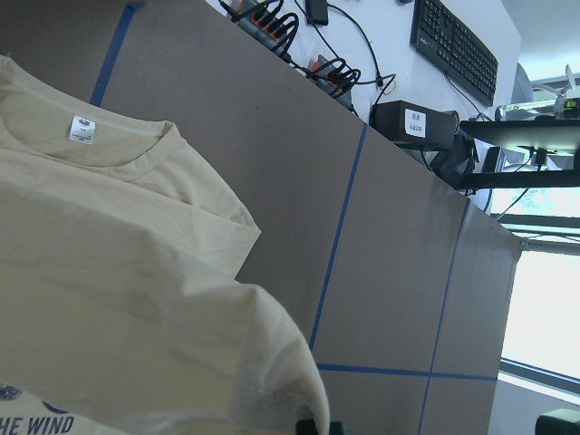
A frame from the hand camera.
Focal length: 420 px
the spot at pixel (84, 362)/the spot at pixel (308, 199) farther from lens - The spot at pixel (308, 199)
depth of the spot at pixel (439, 309) - 0.923 metres
estimated depth of the spot at pixel (186, 63) - 0.476 metres
